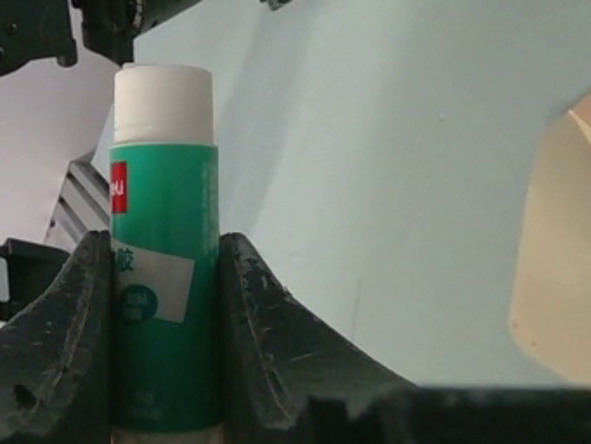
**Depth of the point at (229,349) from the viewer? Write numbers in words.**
eleven centimetres

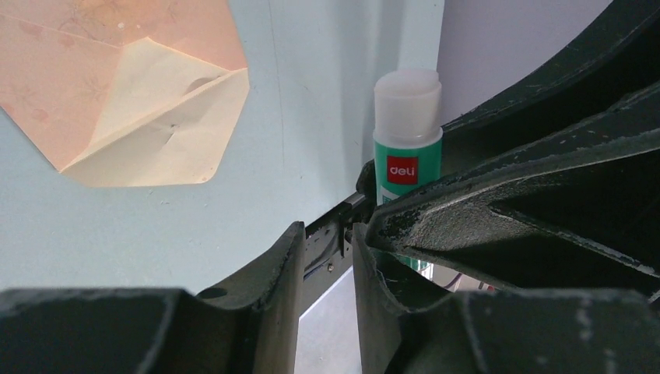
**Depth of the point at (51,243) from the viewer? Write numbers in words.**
twenty-one centimetres

